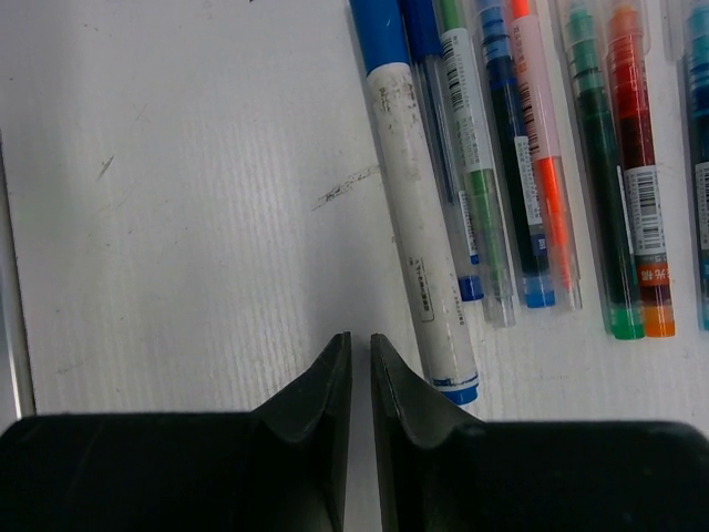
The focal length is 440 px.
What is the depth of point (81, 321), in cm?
15.2
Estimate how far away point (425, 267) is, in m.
0.15
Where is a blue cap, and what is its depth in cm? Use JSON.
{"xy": [378, 17], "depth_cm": 14.2}
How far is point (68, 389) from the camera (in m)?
0.15
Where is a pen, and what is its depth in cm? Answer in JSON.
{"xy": [626, 54], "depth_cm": 14.7}
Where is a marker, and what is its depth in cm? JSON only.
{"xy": [427, 261], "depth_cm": 14.7}
